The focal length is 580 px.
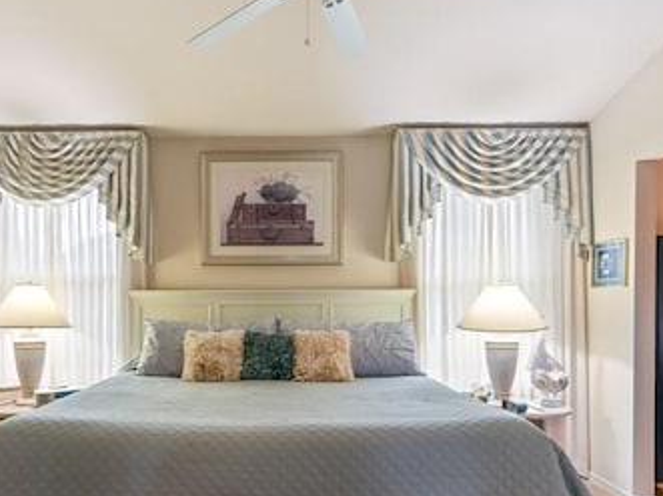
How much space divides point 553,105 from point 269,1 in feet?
8.01

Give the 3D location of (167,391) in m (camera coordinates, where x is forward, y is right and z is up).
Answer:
(2.70, -0.81, -0.70)

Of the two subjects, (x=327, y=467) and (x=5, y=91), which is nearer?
(x=327, y=467)

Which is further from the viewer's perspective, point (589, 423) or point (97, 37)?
point (589, 423)

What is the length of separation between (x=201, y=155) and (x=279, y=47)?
1.13m

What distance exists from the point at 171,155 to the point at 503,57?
7.38 feet

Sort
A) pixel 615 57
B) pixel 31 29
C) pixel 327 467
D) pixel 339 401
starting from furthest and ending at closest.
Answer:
1. pixel 615 57
2. pixel 31 29
3. pixel 339 401
4. pixel 327 467

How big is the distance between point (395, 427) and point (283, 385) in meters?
1.20

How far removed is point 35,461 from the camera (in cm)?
173

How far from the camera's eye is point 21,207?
4005 mm

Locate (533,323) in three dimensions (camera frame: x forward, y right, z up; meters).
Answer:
(3.58, 1.19, -0.46)

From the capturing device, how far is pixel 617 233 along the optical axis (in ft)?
12.7

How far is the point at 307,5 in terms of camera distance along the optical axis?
9.86 ft

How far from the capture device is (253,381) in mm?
3144

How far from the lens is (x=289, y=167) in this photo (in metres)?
4.19

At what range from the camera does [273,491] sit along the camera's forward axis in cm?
178

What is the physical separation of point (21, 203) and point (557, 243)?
383 cm

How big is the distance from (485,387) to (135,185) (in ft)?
9.06

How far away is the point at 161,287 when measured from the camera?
4059 mm

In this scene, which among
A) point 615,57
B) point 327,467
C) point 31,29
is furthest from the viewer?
point 615,57

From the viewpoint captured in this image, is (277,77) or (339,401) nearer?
(339,401)

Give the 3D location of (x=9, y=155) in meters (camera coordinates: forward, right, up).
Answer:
(3.89, -2.26, 0.65)

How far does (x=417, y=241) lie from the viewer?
4180 mm
